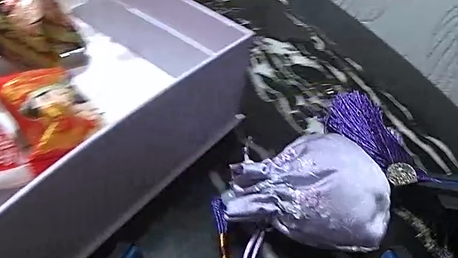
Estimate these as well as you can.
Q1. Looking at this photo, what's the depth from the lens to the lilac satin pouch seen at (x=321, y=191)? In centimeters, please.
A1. 14.6 centimeters.

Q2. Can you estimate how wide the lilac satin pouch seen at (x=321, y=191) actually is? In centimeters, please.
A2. 6.9 centimeters.

